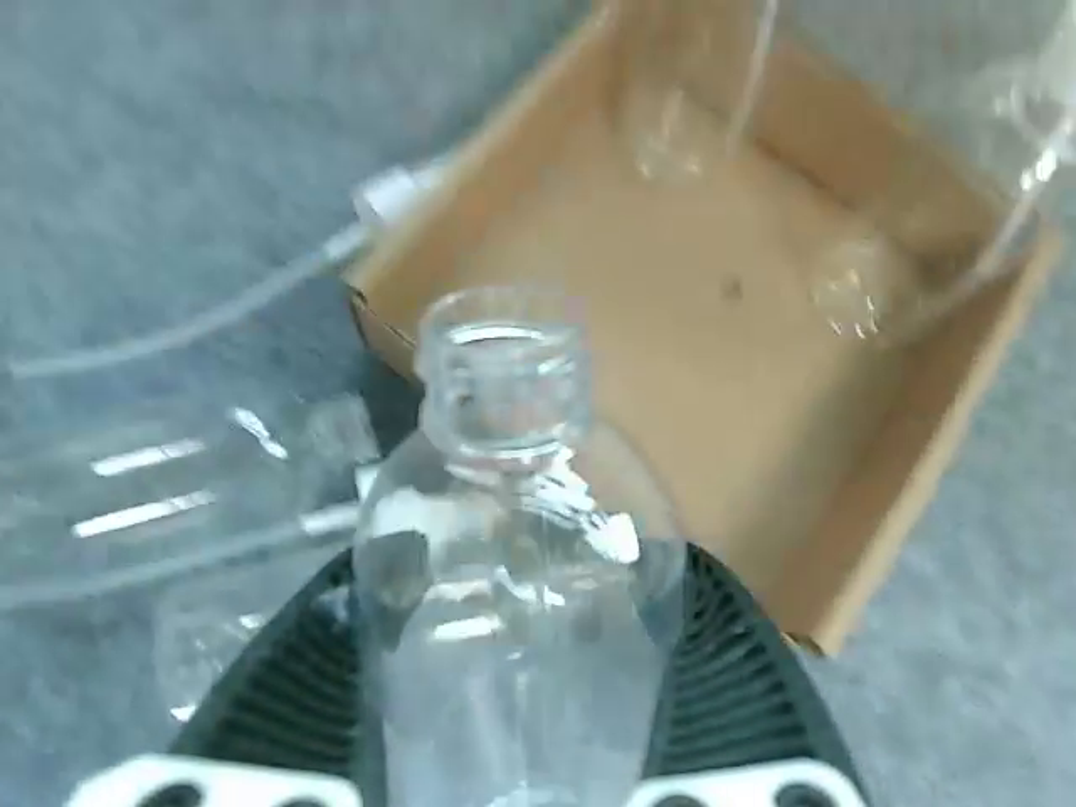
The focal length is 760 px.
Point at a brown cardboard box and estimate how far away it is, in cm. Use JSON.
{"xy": [801, 444], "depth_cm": 24.0}
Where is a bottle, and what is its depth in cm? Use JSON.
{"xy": [1002, 125], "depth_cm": 17.6}
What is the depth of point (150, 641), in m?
0.205
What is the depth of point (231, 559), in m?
0.213
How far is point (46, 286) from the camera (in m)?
0.230
